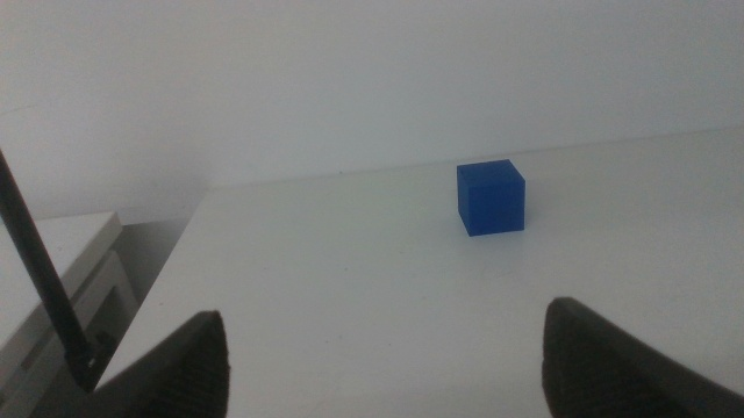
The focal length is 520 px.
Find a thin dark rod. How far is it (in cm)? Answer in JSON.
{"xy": [41, 273], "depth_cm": 44.9}
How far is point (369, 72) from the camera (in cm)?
60.1
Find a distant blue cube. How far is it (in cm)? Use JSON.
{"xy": [488, 197], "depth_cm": 46.6}
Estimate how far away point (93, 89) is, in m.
0.608
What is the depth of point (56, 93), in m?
0.609
